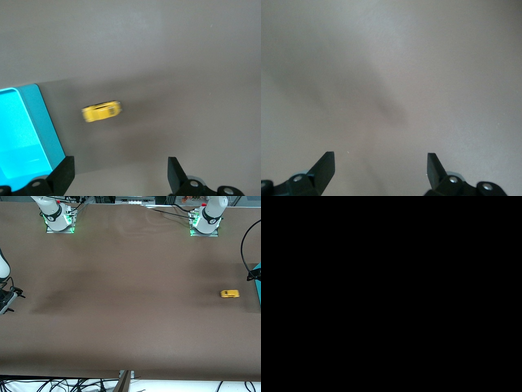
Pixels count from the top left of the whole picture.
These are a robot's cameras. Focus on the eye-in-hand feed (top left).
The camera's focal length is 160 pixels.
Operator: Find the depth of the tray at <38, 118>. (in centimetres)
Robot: 44.1 cm.
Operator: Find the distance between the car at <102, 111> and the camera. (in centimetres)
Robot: 44.0 cm.
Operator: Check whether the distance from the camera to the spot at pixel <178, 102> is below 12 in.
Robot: Nope.
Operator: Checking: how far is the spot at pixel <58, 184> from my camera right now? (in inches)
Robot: 4.7 in.
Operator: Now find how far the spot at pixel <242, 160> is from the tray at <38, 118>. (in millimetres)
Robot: 713 mm.
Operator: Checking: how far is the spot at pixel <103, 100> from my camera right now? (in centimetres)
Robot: 48.3 cm.
